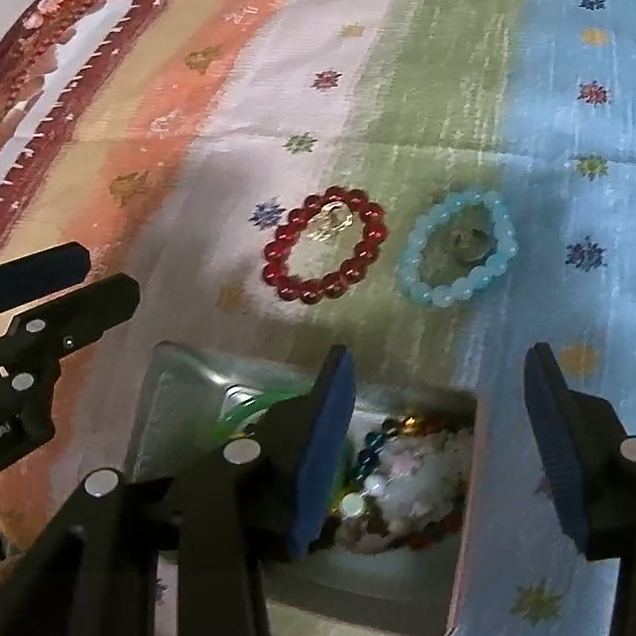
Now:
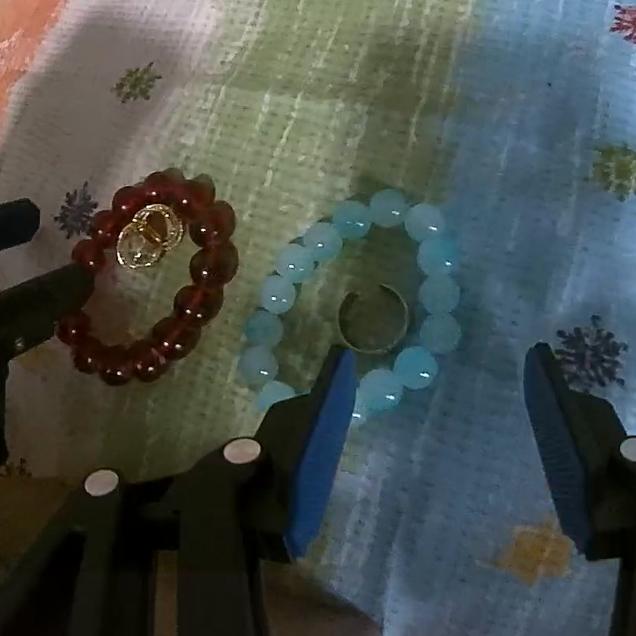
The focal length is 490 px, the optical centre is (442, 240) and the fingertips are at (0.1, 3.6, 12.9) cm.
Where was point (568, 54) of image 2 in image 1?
[557, 113]
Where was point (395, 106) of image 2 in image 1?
[469, 147]
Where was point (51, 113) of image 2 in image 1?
[233, 159]
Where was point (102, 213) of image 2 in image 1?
[294, 210]
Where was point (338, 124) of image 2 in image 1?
[439, 158]
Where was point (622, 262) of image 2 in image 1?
[598, 209]
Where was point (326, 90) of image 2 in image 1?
[429, 142]
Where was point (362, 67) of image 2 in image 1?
[447, 130]
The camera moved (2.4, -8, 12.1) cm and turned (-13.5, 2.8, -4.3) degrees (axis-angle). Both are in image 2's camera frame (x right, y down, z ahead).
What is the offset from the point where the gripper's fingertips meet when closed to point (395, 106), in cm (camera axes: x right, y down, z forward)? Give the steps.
Match in image 1: (469, 147)
Lens distortion: small
Without the rotation = (469, 147) rotated by (13.5, -2.8, 4.3) degrees = (458, 21)
Parallax in y = 21 - 106 = -85 px
Pixels from centre = 21 - 240 = -219 px
Depth = (focal length * move down - pixels from centre * move ahead) / parallax = (490 * (-8) - (-219) * 12.1) / (-85) = (-3920 - (-2649.9)) / (-85) = -1270.1 / (-85) = 14.9 cm
Right of the camera = (x - centre x) * depth / focal length = (395 - 442) * 14.9 / 490 = -1.4 cm
Down from the camera = (y - centre y) * depth / focal length = (106 - 240) * 14.9 / 490 = -4.1 cm
Offset = (right, down, depth) - fingertips = (-1.4, -4.1, 14.9) - (0.1, 3.6, 12.9) = (-1.5, -7.7, 2.0) cm
Would the fingertips close on that exact spot? no
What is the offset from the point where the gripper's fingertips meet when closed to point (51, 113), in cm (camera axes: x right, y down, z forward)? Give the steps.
Match in image 1: (233, 159)
Lens distortion: too large to triangulate
Depth by eye: about 16.3 cm
Right of the camera: about -17.8 cm
Down from the camera: about -5.8 cm
Offset = (right, down, depth) - fingertips = (-17.8, -5.8, 16.3) - (0.1, 3.6, 12.9) = (-17.9, -9.4, 3.4) cm
Would the fingertips close on that exact spot? no
